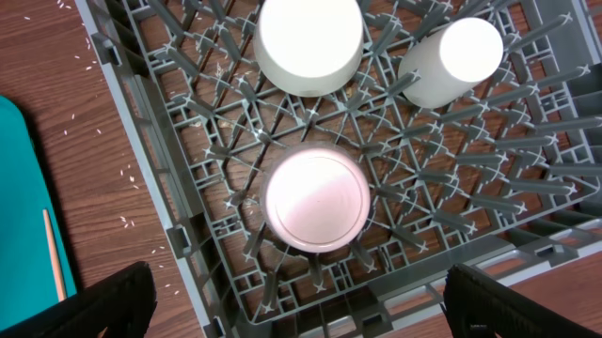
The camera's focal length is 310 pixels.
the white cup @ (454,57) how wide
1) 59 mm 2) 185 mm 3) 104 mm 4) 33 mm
1)
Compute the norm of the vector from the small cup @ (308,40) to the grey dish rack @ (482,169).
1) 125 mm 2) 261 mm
2)
